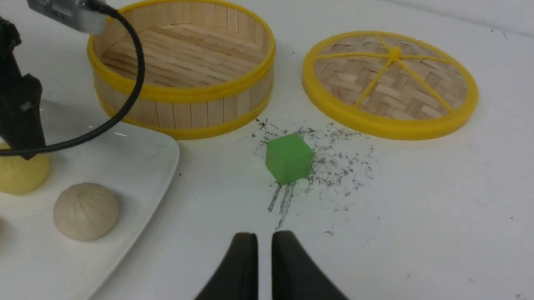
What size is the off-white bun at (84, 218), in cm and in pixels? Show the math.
Actual span: about 4.8 cm
Edge pixels: (80, 240), (91, 183)
Span in pixels = sqrt((91 - 80)^2 + (240 - 183)^2) = 58 px
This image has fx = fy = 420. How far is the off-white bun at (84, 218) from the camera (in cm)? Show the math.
Depth = focal length * actual span / span in pixels = 420 * 4.8 / 58 = 34.8 cm
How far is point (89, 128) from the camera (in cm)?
46.4
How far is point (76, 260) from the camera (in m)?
0.351
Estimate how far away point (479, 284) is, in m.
0.351
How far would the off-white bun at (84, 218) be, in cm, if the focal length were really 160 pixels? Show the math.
Depth = focal length * actual span / span in pixels = 160 * 4.8 / 58 = 13.2 cm
